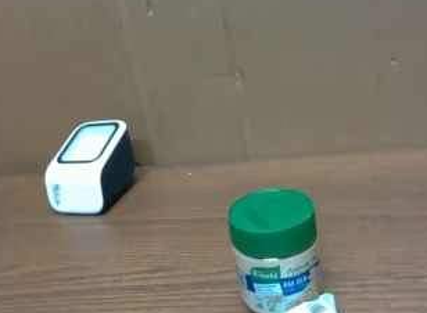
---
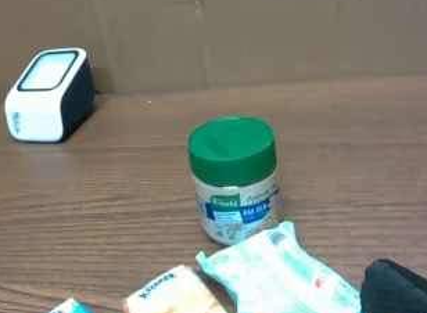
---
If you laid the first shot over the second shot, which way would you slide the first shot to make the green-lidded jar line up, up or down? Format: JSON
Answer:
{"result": "up"}
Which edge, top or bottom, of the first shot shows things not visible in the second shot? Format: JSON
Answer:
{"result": "top"}
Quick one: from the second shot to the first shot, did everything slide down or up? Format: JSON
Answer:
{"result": "down"}
